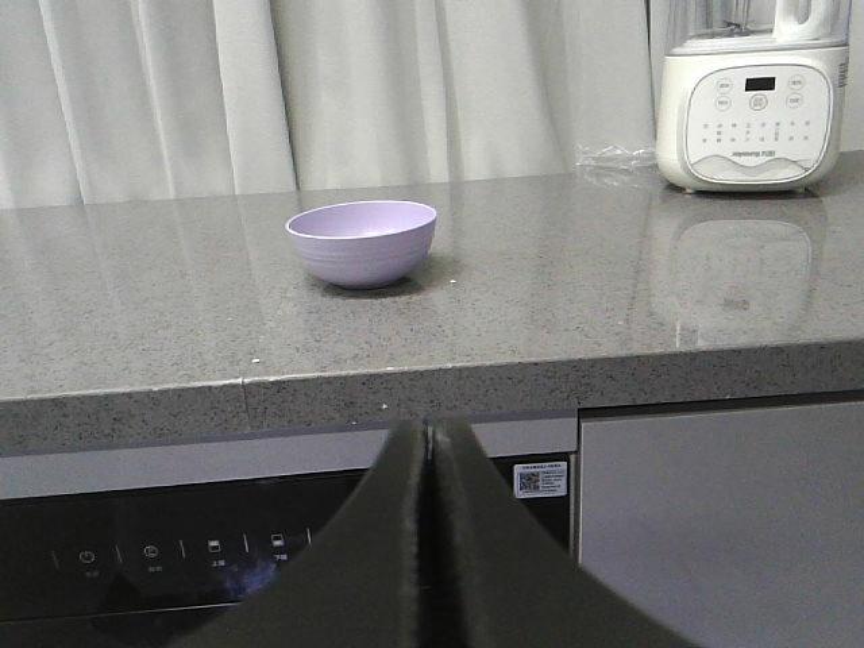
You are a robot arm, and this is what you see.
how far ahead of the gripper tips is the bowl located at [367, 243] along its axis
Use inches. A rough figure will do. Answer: 17 inches
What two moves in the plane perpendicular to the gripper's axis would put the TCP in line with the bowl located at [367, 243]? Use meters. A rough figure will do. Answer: Left: 0.05 meters and down: 0.08 meters
